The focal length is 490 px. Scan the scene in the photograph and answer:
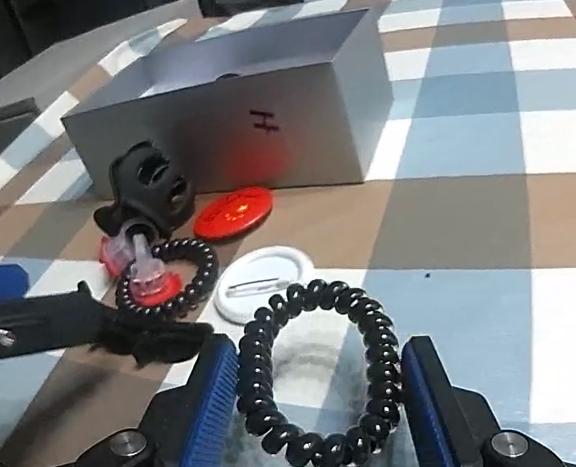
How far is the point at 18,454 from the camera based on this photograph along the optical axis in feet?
0.537

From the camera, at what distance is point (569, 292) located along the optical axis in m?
0.149

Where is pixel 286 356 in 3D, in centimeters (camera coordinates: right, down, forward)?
(-0.1, 4.3, 16.9)

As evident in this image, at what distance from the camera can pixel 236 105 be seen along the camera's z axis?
232 mm

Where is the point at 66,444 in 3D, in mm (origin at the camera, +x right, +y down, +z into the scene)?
(-86, 81, 163)

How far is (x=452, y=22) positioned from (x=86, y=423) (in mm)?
420

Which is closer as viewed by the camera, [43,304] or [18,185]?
[43,304]

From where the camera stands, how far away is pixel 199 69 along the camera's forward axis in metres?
0.336

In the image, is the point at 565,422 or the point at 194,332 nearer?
the point at 565,422

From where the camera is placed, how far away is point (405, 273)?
183mm

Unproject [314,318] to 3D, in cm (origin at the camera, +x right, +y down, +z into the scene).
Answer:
(1.0, 3.1, 18.0)

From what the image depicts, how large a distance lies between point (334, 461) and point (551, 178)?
160 mm

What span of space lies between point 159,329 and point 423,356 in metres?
0.110

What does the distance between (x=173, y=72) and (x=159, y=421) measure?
30.9cm

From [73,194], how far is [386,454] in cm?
30.0

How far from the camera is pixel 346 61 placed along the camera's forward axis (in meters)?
0.221

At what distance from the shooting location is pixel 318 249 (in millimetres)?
210

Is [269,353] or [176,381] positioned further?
[176,381]

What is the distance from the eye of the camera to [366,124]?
0.245m

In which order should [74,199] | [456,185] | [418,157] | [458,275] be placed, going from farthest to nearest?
[74,199]
[418,157]
[456,185]
[458,275]

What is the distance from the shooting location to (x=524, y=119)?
242mm

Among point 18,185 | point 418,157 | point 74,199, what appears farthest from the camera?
point 18,185

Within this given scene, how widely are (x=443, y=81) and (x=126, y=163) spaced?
207 millimetres
